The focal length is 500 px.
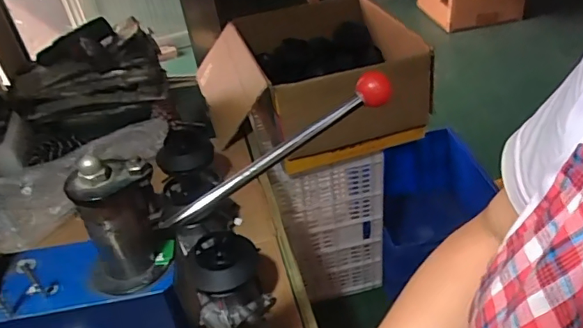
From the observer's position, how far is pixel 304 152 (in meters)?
1.23

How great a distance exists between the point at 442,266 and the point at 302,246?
3.631 ft

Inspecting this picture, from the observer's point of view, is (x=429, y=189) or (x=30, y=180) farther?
(x=429, y=189)

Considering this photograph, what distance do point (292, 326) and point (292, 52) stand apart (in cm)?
91.6

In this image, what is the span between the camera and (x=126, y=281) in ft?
1.26

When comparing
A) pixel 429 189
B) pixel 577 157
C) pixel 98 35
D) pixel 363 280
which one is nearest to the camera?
pixel 577 157

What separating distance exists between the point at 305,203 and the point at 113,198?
107.1cm

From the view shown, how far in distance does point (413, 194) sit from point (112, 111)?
1.27 m

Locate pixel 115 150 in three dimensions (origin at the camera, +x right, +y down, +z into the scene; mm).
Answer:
(-366, -30, 1082)

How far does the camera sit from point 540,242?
0.726 ft

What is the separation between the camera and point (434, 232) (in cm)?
192.8

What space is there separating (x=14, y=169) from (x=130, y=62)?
361 millimetres

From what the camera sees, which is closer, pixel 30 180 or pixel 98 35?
pixel 30 180

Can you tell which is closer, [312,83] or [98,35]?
[312,83]

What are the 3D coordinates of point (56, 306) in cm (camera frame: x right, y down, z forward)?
(-17.0, 10.3, 38.0)

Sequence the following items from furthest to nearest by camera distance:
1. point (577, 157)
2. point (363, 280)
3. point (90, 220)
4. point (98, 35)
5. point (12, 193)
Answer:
point (363, 280)
point (98, 35)
point (12, 193)
point (90, 220)
point (577, 157)

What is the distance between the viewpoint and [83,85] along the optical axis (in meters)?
1.29

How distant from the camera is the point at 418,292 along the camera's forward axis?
0.38 metres

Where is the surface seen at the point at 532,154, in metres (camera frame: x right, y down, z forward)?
(0.159, -0.006, 0.319)

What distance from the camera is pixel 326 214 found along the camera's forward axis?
4.704 ft

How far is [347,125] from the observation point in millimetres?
1210

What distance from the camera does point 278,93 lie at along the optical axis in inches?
44.21

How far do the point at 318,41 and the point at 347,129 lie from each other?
39.6 cm
